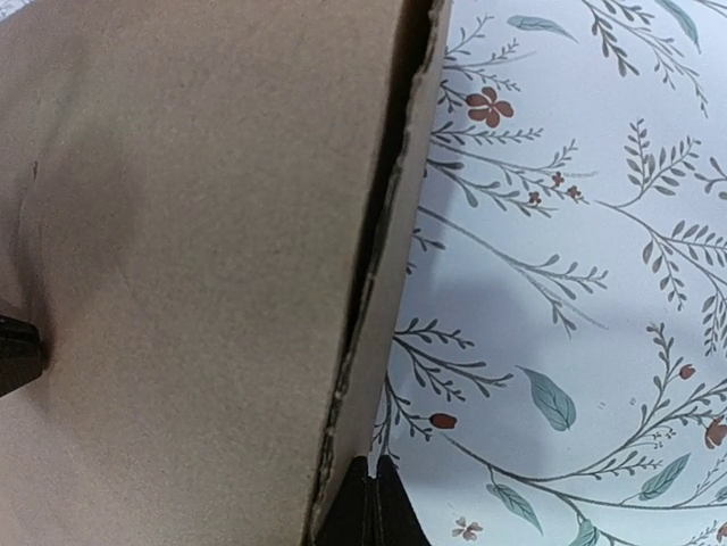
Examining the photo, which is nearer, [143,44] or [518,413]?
[143,44]

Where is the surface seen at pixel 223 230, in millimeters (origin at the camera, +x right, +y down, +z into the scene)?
(-24, -7, 62)

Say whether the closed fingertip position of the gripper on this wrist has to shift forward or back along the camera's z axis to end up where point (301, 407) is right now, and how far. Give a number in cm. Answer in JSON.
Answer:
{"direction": "back", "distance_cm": 3.4}

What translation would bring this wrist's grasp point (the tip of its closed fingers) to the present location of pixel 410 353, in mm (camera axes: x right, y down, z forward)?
(13, -27, 24)

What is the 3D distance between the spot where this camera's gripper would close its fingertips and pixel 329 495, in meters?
0.032

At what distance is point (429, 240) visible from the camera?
0.115 metres

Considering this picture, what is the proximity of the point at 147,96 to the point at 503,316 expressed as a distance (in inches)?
4.33

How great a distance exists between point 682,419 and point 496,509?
0.073 m

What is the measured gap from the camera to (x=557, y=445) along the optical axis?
0.349 feet

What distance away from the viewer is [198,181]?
0.063m

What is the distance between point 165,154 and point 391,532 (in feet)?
0.276

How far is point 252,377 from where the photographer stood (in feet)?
0.200

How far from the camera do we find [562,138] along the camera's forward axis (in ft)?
0.348

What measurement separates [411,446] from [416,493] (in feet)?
0.061

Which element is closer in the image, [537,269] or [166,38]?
[166,38]

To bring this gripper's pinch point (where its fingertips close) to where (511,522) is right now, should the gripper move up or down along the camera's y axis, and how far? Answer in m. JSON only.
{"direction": "down", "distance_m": 0.035}

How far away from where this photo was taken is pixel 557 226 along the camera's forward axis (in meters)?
0.107

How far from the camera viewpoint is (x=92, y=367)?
0.235 feet

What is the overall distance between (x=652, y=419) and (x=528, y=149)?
0.099 m

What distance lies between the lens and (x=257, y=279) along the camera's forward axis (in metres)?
0.060

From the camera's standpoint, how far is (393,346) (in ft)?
0.387

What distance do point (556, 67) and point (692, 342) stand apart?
103mm

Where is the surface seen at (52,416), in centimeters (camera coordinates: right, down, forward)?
(-8.6, 4.0, 7.8)

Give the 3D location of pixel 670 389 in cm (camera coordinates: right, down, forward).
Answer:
(10.2, 4.0, 9.8)
